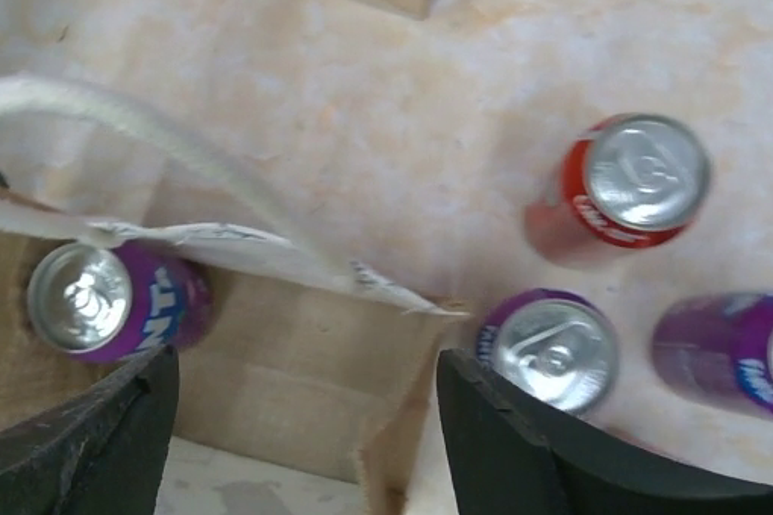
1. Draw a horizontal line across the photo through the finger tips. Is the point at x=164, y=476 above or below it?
The point at x=164, y=476 appears below the finger tips in the photo.
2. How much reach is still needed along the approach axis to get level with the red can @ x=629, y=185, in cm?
About 12.1 cm, forward only.
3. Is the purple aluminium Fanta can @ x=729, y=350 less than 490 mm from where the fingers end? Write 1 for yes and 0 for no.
1
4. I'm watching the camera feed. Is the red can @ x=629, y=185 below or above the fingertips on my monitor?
In the frame, the red can @ x=629, y=185 is above the fingertips.
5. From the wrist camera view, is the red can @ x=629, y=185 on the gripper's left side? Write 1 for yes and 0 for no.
0
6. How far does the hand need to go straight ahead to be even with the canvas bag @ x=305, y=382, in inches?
About 4.6 in along the axis.
